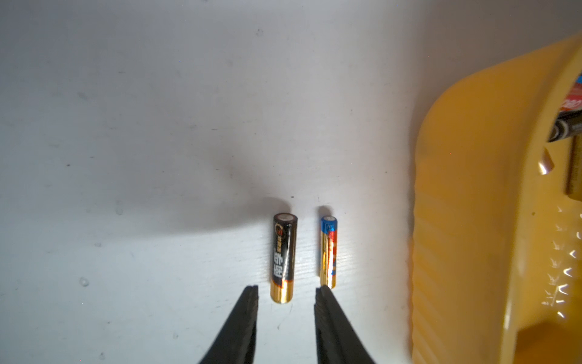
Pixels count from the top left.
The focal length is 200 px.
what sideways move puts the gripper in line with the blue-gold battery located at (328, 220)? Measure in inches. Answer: Right by 1 inch.
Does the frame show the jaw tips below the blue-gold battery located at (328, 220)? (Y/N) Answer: Y.
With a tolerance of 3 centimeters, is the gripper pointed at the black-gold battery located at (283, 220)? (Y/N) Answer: Y.
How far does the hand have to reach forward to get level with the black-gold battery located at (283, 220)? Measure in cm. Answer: Approximately 3 centimeters.
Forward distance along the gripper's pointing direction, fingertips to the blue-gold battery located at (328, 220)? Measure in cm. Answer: Approximately 4 centimeters.
